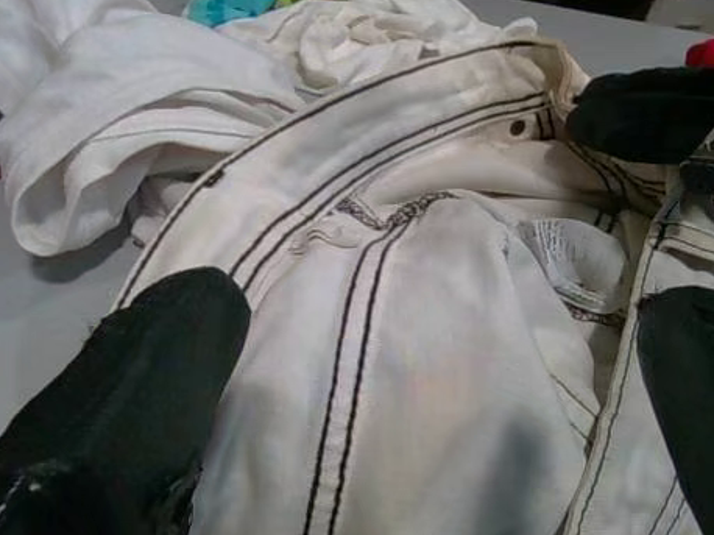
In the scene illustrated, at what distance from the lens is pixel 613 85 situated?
0.246m

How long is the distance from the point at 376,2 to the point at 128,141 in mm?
322

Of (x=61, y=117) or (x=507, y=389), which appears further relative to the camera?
(x=61, y=117)

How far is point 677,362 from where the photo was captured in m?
0.087

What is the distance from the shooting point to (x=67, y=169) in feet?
0.693

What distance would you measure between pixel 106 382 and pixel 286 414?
0.090 m

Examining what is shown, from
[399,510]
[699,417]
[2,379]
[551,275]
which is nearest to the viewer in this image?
[699,417]

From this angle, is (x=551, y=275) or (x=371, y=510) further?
(x=551, y=275)

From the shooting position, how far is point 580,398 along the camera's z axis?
16.5 centimetres

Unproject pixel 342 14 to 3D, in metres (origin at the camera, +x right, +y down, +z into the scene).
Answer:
(-0.010, -0.184, 0.456)

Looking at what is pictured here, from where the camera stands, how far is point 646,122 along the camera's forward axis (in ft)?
0.760

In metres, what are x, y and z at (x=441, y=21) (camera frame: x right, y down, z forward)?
(0.073, -0.211, 0.533)

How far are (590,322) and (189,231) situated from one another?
130 mm

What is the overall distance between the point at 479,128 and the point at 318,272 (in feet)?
0.454

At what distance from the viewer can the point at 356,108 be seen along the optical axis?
0.258 meters

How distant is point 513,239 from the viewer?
19.5 cm

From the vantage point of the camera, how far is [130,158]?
21.7 centimetres

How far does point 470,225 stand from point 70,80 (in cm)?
15.1

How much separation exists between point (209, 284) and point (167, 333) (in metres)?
0.016

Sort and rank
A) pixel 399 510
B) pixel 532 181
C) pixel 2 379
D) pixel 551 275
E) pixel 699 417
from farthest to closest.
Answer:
pixel 532 181 → pixel 551 275 → pixel 2 379 → pixel 399 510 → pixel 699 417

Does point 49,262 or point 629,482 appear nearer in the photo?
point 629,482

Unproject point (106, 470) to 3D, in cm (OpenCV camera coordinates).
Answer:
(-2.4, 2.0, 6.3)

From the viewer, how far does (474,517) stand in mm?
151
